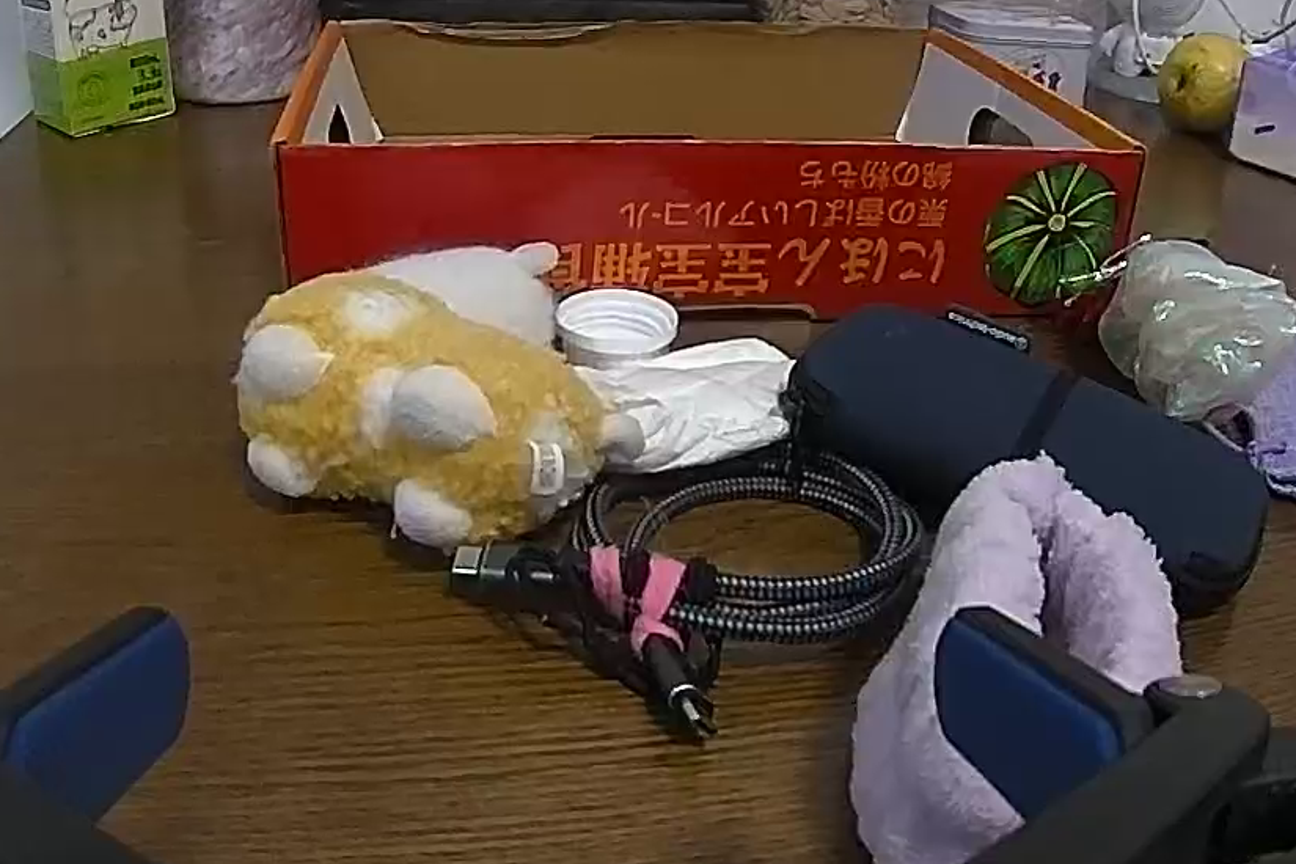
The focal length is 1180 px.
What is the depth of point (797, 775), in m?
0.232
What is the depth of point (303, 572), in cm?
29.3
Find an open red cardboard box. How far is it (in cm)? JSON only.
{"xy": [696, 223], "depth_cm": 40.5}
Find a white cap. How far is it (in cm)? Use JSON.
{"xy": [615, 325], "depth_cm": 38.9}
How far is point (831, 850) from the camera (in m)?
0.212
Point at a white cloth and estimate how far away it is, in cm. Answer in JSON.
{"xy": [709, 407], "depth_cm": 32.9}
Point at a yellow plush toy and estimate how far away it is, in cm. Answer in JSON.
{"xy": [410, 407], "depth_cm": 27.1}
